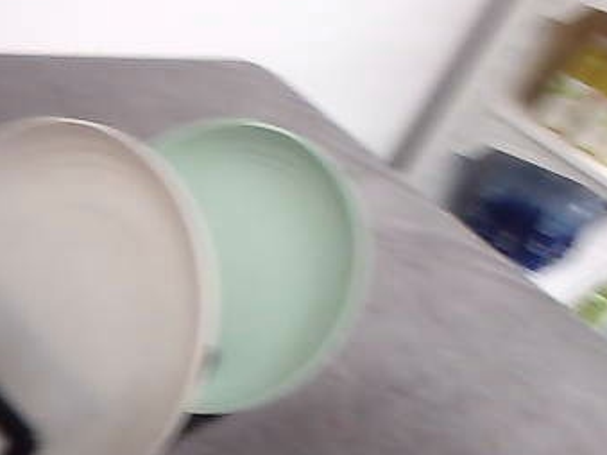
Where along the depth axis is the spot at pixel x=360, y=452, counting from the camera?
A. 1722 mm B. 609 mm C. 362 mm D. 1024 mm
B
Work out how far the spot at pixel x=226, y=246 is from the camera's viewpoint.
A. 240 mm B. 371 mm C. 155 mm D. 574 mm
D
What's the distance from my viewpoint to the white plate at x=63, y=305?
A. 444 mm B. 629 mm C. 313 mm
A
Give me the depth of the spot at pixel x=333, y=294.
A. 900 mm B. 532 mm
B
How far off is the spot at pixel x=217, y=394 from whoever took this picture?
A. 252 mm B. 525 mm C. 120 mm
B
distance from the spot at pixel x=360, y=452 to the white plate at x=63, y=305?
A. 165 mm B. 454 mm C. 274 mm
C
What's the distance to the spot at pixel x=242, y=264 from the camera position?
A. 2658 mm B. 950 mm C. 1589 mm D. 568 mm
D
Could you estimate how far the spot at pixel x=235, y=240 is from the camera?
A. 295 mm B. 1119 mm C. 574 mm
C
